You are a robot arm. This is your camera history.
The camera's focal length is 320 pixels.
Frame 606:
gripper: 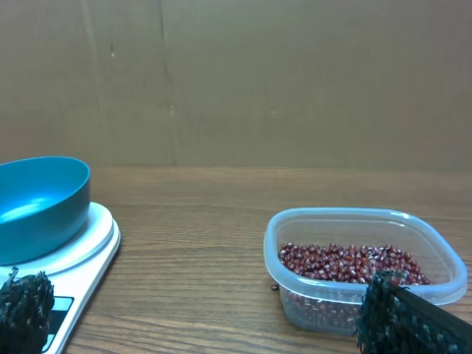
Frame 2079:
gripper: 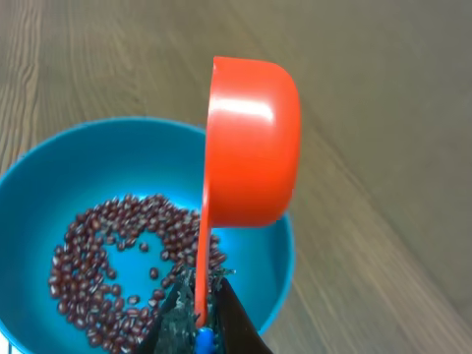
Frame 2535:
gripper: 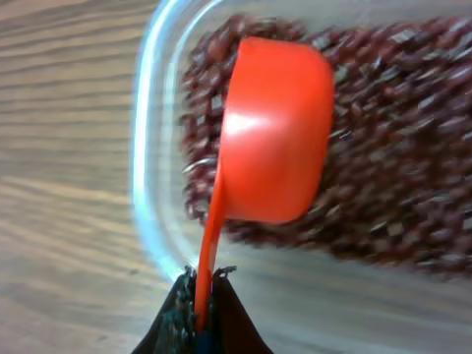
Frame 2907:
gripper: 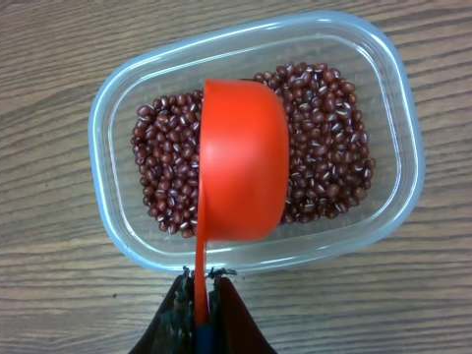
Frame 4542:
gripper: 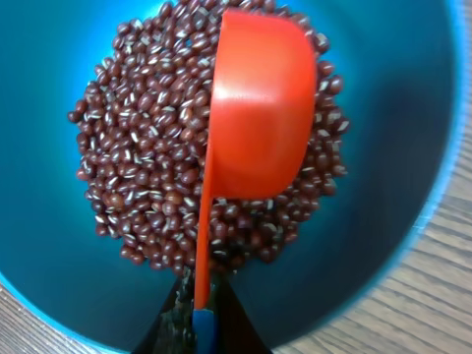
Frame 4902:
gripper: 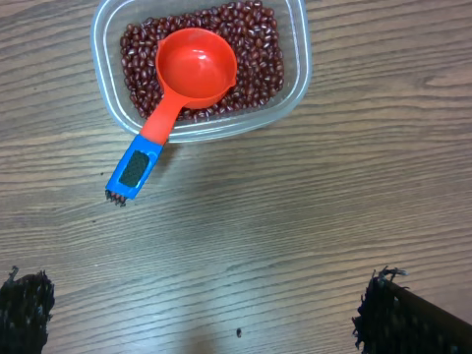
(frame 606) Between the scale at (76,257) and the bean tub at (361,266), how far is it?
Best guess: 294 mm.

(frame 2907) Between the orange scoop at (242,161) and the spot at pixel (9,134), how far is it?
Around 241 mm, point to point.

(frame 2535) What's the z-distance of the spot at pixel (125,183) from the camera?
It's roughly 185 mm from the lens.

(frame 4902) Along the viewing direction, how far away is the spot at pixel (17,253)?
Somewhere near 315 mm.

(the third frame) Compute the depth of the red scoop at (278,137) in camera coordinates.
About 91 mm from the camera.

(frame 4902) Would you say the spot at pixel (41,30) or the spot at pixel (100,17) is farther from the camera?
The spot at pixel (41,30) is further.

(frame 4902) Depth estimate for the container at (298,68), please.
Estimated at 250 mm.

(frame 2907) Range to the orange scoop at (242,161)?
Roughly 94 mm.

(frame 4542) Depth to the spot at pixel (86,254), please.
Estimated at 130 mm.

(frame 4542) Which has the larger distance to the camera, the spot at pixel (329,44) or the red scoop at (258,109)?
It would be the spot at pixel (329,44).

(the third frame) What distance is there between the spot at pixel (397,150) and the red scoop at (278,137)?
Somewhere around 73 mm.

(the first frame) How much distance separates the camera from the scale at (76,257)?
Roughly 335 mm.

